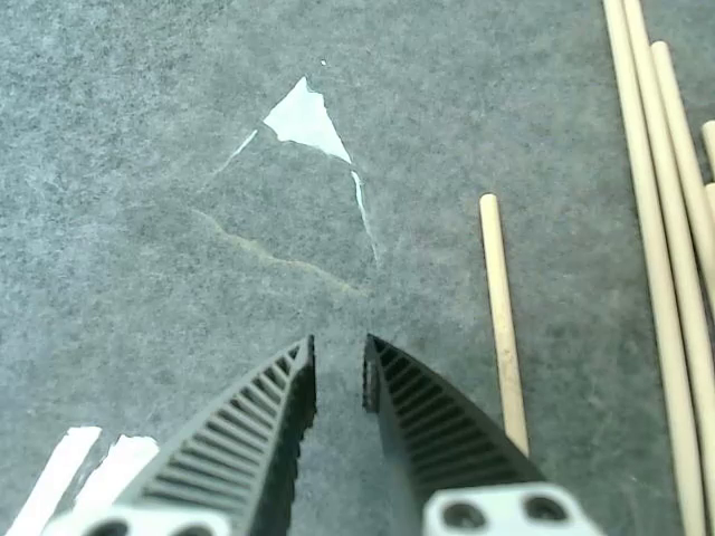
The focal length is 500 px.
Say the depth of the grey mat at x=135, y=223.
about 6.4 inches

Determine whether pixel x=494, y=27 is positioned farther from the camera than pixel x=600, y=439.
yes

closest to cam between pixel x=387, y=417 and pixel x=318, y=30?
pixel x=387, y=417

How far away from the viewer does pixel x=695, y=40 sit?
about 6.9 inches

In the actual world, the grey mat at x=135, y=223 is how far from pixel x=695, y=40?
about 7.9 inches

